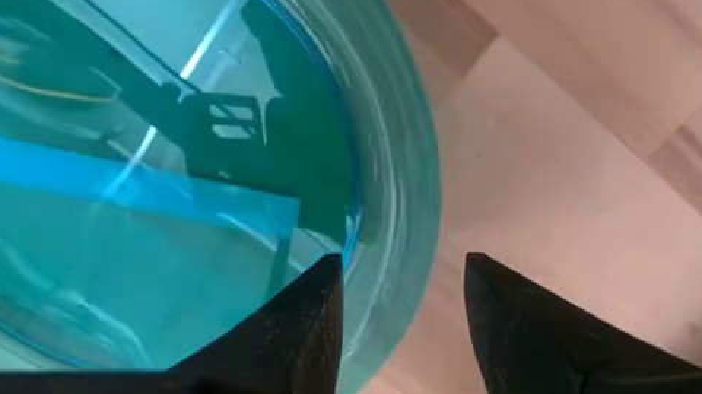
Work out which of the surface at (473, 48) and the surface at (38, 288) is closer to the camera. Going with the surface at (473, 48).
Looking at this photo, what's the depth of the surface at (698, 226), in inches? Roughly 4.5 inches.
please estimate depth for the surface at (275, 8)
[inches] About 4.0 inches from the camera.
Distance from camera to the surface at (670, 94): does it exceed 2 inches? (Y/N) Y
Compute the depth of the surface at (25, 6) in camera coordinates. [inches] Roughly 4.1 inches.
